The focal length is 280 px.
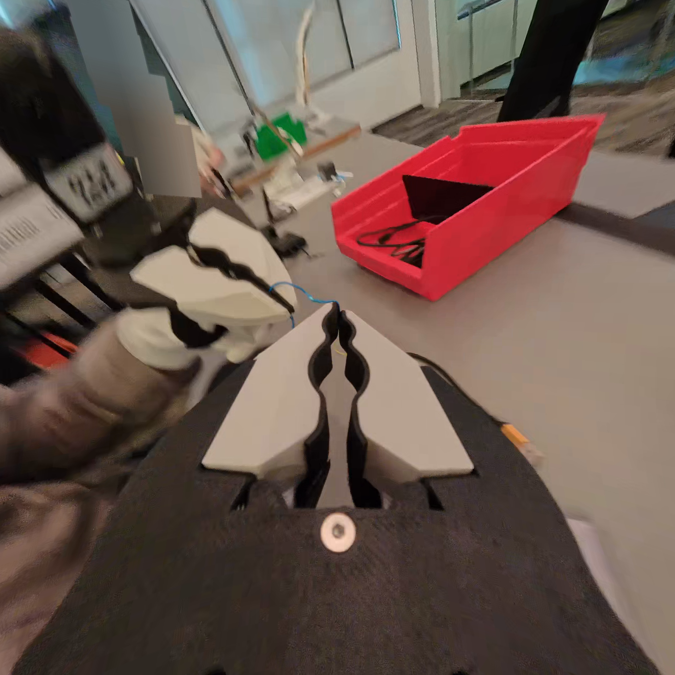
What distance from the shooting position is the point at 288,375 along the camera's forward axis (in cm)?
8.9

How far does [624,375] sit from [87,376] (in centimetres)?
46.6

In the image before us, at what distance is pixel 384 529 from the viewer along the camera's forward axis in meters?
0.050

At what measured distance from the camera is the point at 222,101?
151.85 inches

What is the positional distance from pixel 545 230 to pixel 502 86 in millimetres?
4719

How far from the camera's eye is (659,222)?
33.0 cm

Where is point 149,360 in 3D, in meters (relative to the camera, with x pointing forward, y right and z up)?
(0.255, -0.169, -0.022)

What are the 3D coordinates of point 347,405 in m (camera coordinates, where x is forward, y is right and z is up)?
(0.303, 0.010, -0.073)

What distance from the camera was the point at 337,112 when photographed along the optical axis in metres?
4.191

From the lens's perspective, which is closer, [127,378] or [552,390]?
[552,390]

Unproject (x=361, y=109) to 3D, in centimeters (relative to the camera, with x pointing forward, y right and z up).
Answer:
(424.7, 35.4, 339.1)

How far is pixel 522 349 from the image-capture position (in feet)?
0.910

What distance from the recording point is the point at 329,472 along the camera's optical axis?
260 mm

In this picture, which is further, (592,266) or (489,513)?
(592,266)

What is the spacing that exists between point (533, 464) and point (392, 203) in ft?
1.392

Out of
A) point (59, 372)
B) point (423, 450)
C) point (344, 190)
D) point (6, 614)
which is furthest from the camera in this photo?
point (344, 190)

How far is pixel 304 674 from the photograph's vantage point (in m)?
0.036

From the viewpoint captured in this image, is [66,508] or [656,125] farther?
[656,125]

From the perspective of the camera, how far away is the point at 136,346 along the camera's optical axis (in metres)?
0.243

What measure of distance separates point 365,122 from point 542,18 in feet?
14.509

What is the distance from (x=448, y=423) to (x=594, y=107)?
3661 mm

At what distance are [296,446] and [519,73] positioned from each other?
3.859ft

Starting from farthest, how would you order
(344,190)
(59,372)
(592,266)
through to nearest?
(344,190), (592,266), (59,372)
